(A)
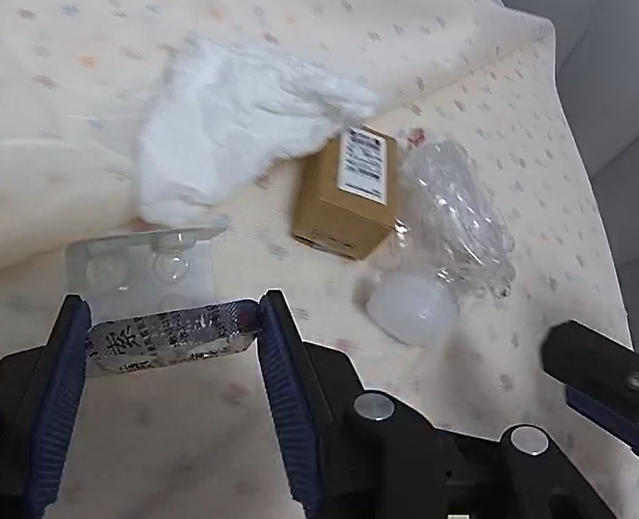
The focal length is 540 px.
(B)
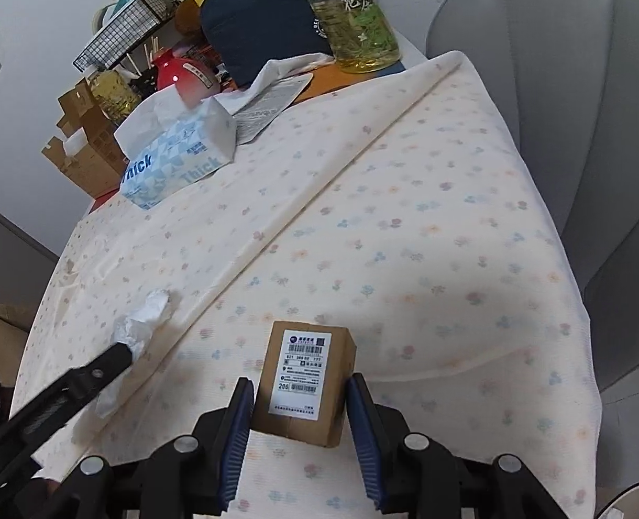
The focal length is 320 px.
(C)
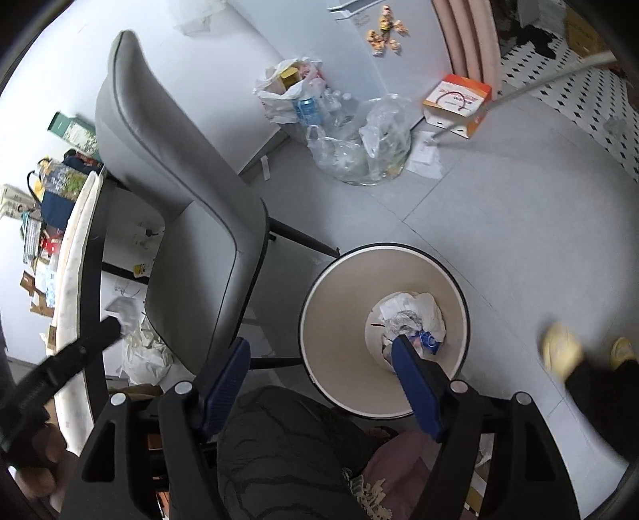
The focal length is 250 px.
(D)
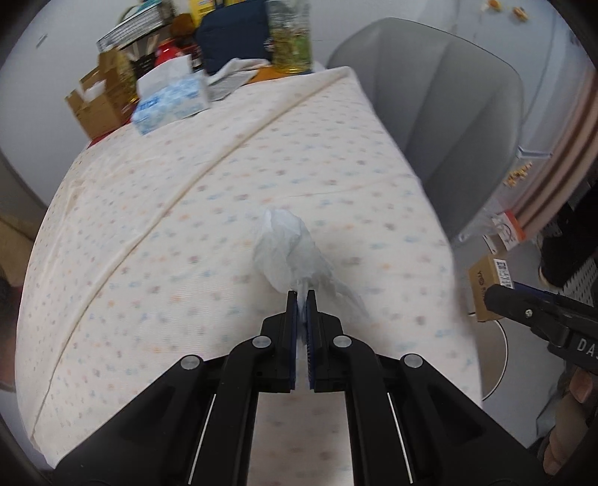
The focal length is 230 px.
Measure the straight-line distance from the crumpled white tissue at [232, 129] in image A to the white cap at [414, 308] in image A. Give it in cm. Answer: roughly 8.8 centimeters
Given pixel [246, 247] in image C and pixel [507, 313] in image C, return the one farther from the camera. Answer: pixel [507, 313] in image C
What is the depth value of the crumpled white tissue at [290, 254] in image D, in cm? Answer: roughly 11.9 centimeters
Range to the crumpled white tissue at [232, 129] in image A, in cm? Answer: roughly 17.2 centimeters
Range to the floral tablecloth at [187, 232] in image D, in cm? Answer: roughly 20.7 centimeters
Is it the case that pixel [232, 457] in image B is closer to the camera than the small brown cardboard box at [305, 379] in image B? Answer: yes
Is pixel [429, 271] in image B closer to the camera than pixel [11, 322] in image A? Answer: no
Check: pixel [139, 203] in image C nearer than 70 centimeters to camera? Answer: no
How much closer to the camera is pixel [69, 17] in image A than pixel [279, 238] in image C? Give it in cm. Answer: 79.9 centimeters
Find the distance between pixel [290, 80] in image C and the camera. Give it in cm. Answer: roughly 74.9 centimeters
